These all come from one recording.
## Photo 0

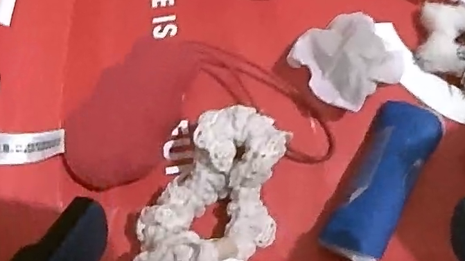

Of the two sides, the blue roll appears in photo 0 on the right.
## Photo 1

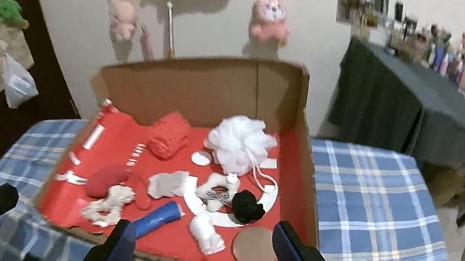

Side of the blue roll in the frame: left.
